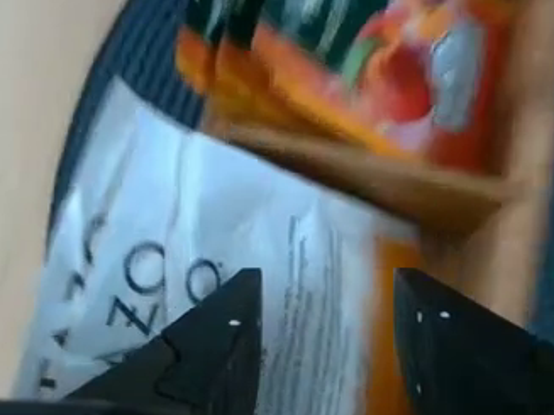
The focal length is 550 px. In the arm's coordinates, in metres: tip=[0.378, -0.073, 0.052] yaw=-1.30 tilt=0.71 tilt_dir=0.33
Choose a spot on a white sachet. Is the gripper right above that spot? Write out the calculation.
White sachet: pixel (207, 261)
Spot straight below the gripper: (312, 299)
Error right in the picture: about -0.020 m
Error up in the picture: about 0.006 m
Picture right, in the arm's axes = (cos(yaw), sin(yaw)) = (cos(-1.30), sin(-1.30)) = (0.267, -0.964)
Picture up, in the arm's axes = (-sin(yaw), cos(yaw)) = (0.964, 0.267)
Move = error right * picture right + error up * picture up = -0.020 * (0.267, -0.964) + 0.006 * (0.964, 0.267) = (0.000, 0.021) m
Goal = tip + move = (0.378, -0.073) + (0.000, 0.021) = (0.378, -0.052) m
Length of the move = sqrt(0.000^2 + 0.021^2) = 0.021 m
Lined up (within 0.02 m)? 0.021 >= 0.02, so no
